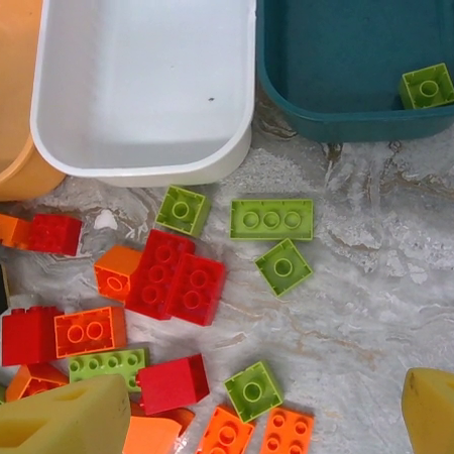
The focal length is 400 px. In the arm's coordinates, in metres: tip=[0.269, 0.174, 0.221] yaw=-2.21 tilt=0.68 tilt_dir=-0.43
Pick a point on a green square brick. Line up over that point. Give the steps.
Green square brick: at (253, 388)
Spot straight below the gripper: (311, 350)
Error right in the image ≈ -0.041 m
Error up in the image ≈ -0.025 m
Image right, in the arm's axes = (cos(yaw), sin(yaw)) = (cos(-2.21), sin(-2.21)) = (-0.597, -0.803)
Image up, in the arm's axes = (-sin(yaw), cos(yaw)) = (0.803, -0.597)
Move = error right × image right + error up × image up = -0.041 × (-0.597, -0.803) + (-0.025) × (0.803, -0.597) = (0.004, 0.048) m
Target = tip + move = (0.269, 0.174) + (0.004, 0.048) = (0.273, 0.222) m
Length of the move = √(0.004² + 0.048²) = 0.048 m
Lined up already (within 0.02 m)? 0.048 ≥ 0.02, so no
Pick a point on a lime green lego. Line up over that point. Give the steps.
Lime green lego: at (426, 88)
Spot straight below the gripper: (311, 350)
Error right in the image ≈ 0.096 m
Error up in the image ≈ 0.188 m
Image right, in the arm's axes = (cos(yaw), sin(yaw)) = (cos(-2.21), sin(-2.21)) = (-0.597, -0.803)
Image up, in the arm's axes = (-sin(yaw), cos(yaw)) = (0.803, -0.597)
Move = error right × image right + error up × image up = 0.096 × (-0.597, -0.803) + 0.188 × (0.803, -0.597) = (0.094, -0.189) m
Target = tip + move = (0.269, 0.174) + (0.094, -0.189) = (0.363, -0.015) m
Length of the move = √(0.094² + (-0.189)²) = 0.211 m
Lined up already (within 0.02 m)? 0.211 ≥ 0.02, so no
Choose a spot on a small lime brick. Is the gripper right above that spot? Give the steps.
Small lime brick: at (123, 362)
Spot straight below the gripper: (311, 350)
Error right in the image ≈ -0.143 m
Error up in the image ≈ -0.008 m
Image right, in the arm's axes = (cos(yaw), sin(yaw)) = (cos(-2.21), sin(-2.21)) = (-0.597, -0.803)
Image up, in the arm's axes = (-sin(yaw), cos(yaw)) = (0.803, -0.597)
Move = error right × image right + error up × image up = -0.143 × (-0.597, -0.803) + (-0.008) × (0.803, -0.597) = (0.079, 0.120) m
Target = tip + move = (0.269, 0.174) + (0.079, 0.120) = (0.348, 0.294) m
Length of the move = √(0.079² + 0.120²) = 0.144 m
Lined up (within 0.02 m)? 0.144 ≥ 0.02, so no
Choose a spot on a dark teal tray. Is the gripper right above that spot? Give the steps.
Dark teal tray: at (334, 58)
Spot straight below the gripper: (311, 350)
Error right in the image ≈ 0.031 m
Error up in the image ≈ 0.235 m
Image right, in the arm's axes = (cos(yaw), sin(yaw)) = (cos(-2.21), sin(-2.21)) = (-0.597, -0.803)
Image up, in the arm's axes = (-sin(yaw), cos(yaw)) = (0.803, -0.597)
Move = error right × image right + error up × image up = 0.031 × (-0.597, -0.803) + 0.235 × (0.803, -0.597) = (0.170, -0.165) m
Target = tip + move = (0.269, 0.174) + (0.170, -0.165) = (0.439, 0.009) m
Length of the move = √(0.170² + (-0.165)²) = 0.237 m
Lined up (within 0.02 m)? 0.237 ≥ 0.02, so no
